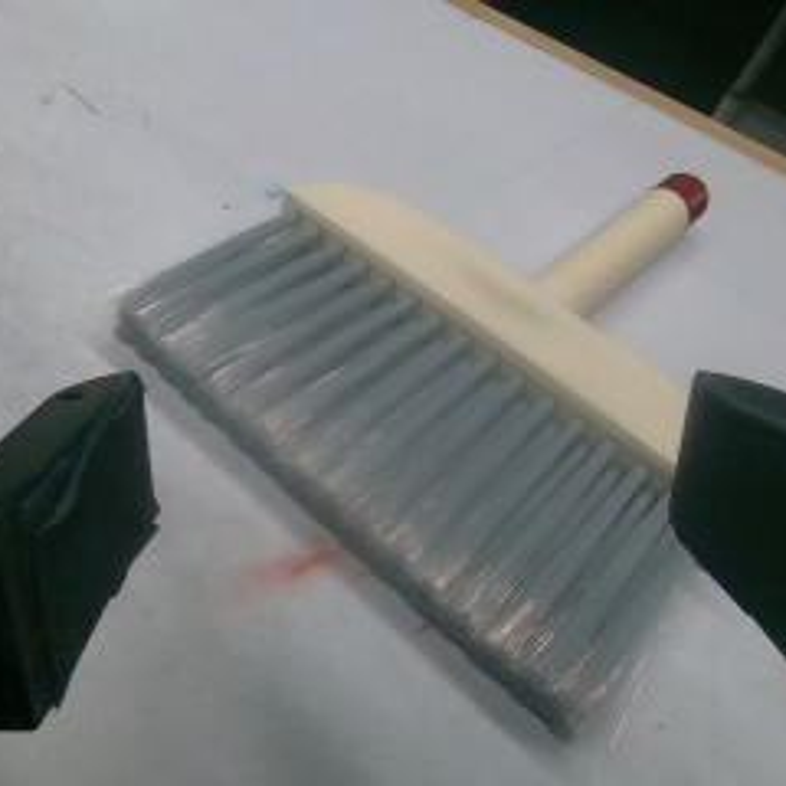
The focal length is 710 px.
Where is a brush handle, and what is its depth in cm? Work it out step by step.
Location: (650, 224)
Edges: (608, 221), (643, 265)
Apparent span = sqrt((643 - 608)^2 + (265 - 221)^2) = 56 px
True span: about 2.1 cm
Distance = focal length * true span / apparent span = 710 * 2.1 / 56 = 26.6 cm
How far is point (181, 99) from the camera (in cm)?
28.8
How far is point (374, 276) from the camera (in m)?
0.224
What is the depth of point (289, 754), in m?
0.132
